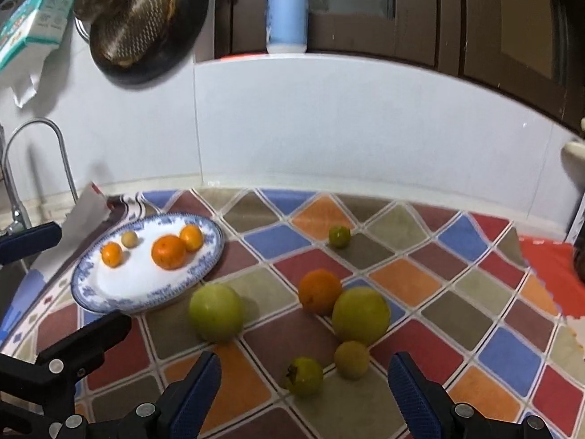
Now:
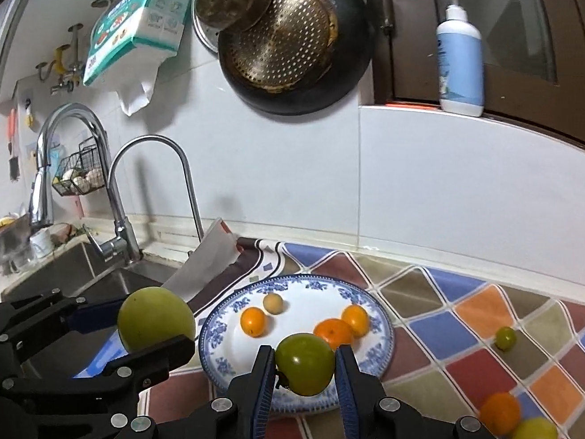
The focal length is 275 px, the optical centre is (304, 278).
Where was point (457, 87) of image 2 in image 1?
[280, 33]
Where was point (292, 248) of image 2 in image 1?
[149, 195]
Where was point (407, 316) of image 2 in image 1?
[242, 231]
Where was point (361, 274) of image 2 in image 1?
[205, 205]
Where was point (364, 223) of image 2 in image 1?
[204, 162]
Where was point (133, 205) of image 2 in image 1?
[27, 192]
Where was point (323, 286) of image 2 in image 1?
[172, 220]
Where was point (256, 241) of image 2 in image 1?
[121, 196]
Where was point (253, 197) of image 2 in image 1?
[118, 159]
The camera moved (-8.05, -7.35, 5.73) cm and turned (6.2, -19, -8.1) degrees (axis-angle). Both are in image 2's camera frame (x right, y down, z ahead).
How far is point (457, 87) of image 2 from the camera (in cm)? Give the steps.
Match in image 1: (280, 33)
Lens distortion: too large to triangulate
Estimated depth ≈ 23.0 cm
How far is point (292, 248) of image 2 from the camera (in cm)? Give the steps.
Match in image 1: (149, 195)
Lens distortion: too large to triangulate
Estimated depth ≈ 41.5 cm
